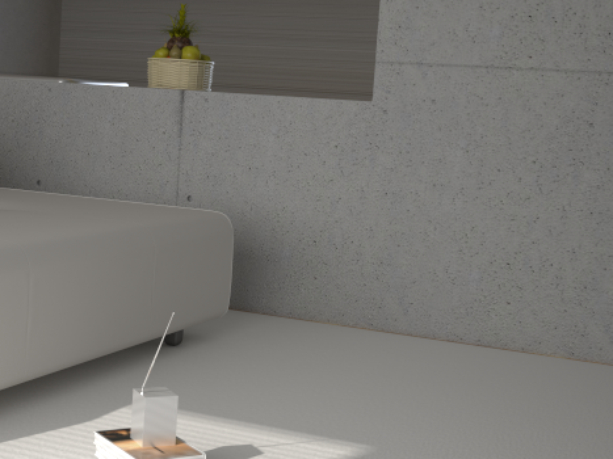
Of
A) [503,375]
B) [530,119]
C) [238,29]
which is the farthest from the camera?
[238,29]

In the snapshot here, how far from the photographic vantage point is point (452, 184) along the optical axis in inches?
198

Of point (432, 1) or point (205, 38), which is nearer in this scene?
point (432, 1)

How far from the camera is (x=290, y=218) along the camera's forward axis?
17.5 ft

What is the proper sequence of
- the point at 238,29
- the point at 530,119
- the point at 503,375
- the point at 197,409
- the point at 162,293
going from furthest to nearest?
the point at 238,29 > the point at 530,119 > the point at 503,375 > the point at 162,293 > the point at 197,409

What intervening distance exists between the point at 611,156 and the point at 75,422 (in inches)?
99.2

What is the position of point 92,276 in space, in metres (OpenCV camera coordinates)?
(-0.70, 0.15, 3.73)

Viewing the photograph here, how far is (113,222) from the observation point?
4.10 m

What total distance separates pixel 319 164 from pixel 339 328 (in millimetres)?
742

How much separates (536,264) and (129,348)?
1.74 m

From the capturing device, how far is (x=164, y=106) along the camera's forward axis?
5.51 meters

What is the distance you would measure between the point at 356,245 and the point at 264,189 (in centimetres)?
51

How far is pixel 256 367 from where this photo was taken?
430 cm

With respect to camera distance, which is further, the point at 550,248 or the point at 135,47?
the point at 135,47

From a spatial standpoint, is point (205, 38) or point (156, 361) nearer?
point (156, 361)

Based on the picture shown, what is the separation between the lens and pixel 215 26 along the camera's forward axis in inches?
388

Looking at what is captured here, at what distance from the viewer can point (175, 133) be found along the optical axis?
5.50 metres

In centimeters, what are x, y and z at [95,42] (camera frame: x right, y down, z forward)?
(-190, -168, 1029)

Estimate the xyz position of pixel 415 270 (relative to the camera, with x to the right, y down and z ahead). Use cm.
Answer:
(47, 18, 513)

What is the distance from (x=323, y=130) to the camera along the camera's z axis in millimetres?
5230

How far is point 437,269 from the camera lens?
5091 millimetres

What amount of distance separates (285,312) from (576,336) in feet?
4.27

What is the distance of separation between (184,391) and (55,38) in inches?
281
